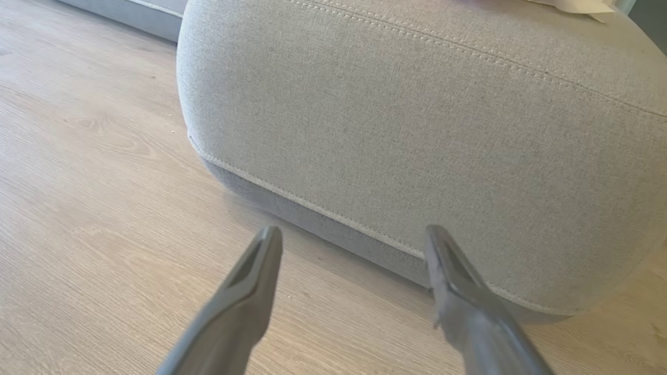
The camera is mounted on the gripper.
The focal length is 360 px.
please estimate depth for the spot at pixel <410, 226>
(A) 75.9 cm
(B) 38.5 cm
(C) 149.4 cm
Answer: B
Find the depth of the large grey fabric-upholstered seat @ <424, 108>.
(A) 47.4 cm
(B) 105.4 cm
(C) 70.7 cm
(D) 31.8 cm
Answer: D
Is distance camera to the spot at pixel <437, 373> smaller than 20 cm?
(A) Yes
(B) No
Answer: B
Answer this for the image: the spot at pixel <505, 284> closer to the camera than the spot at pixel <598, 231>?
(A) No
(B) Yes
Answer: A
